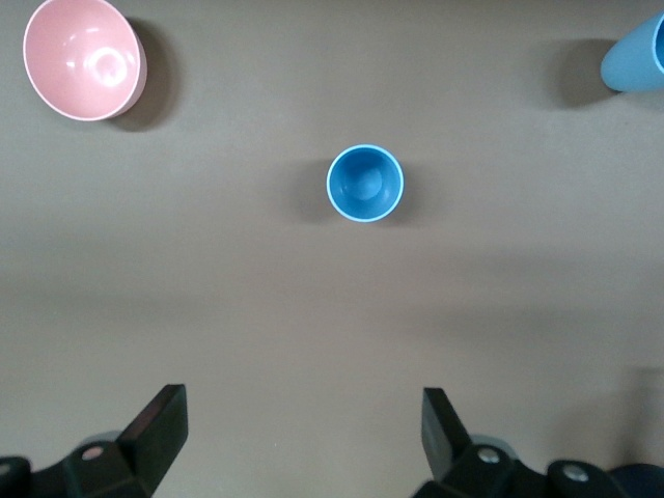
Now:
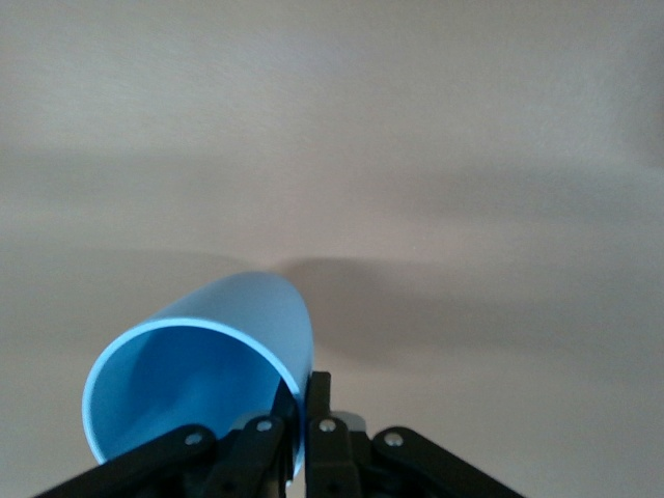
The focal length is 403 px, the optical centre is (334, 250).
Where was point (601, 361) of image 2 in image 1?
[527, 215]
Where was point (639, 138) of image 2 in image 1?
[533, 95]
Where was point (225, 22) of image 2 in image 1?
[337, 41]
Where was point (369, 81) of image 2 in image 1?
[405, 69]
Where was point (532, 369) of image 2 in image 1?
[491, 221]
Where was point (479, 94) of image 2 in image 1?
[457, 75]
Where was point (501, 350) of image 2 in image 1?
[474, 210]
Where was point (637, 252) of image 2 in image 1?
[538, 153]
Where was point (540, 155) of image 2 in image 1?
[487, 104]
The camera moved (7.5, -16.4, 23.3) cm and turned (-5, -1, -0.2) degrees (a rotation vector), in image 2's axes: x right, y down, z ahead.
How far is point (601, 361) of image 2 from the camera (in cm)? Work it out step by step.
Match in image 1: (527, 215)
Lens distortion: small
Corrected for the turn = (527, 215) rotated by (5, 1, 0.2) degrees = (538, 179)
Shift in y = 179 − 361 = -182 px
Pixels from centre = 179 − 250 = -71 px
Depth = (focal length × move down − pixels from centre × move ahead) ÷ shift = (403 × (-16.4) − (-71) × 23.3) ÷ (-182) = (-6609.2 − (-1654.3)) ÷ (-182) = -4954.9 ÷ (-182) = 27.2 cm
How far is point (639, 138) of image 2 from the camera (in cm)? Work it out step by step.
Match in image 1: (533, 95)
Lens distortion: small
Corrected for the turn = (533, 95) rotated by (5, 1, 0.2) degrees = (550, 52)
Shift in x = 550 − 639 = -89 px
Pixels from centre = 550 − 334 = 216 px
Depth = (focal length × move right − pixels from centre × move ahead) ÷ shift = (403 × 7.5 − 216 × 23.3) ÷ (-89) = (3022.5 − 5032.8) ÷ (-89) = -2010.3 ÷ (-89) = 22.6 cm
